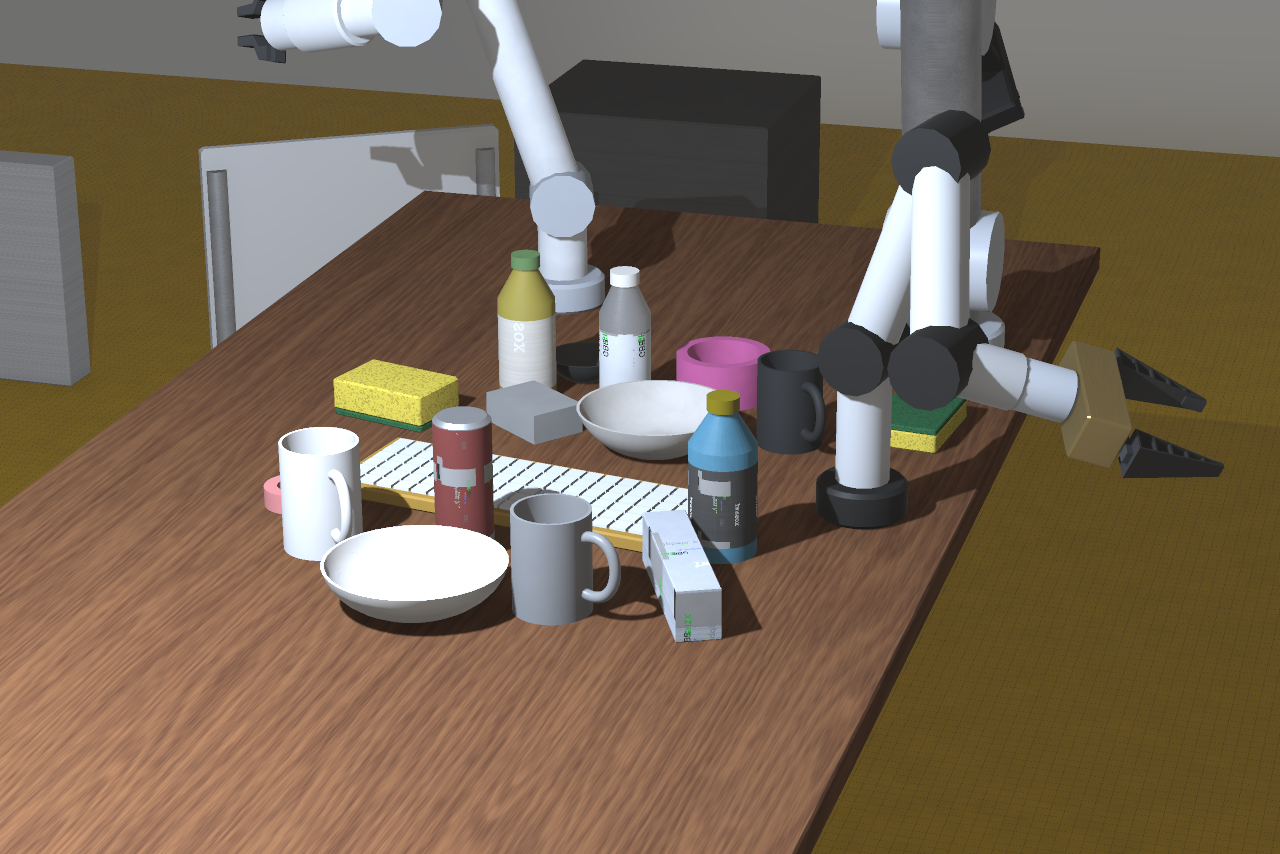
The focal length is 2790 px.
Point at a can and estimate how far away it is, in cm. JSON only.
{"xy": [463, 469], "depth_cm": 247.7}
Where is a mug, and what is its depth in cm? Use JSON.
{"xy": [319, 490], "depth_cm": 249.6}
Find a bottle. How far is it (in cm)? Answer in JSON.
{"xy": [624, 330], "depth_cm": 282.8}
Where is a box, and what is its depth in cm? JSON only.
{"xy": [681, 576], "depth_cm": 236.7}
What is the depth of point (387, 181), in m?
3.918
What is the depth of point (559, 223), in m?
3.128
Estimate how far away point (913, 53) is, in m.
2.847
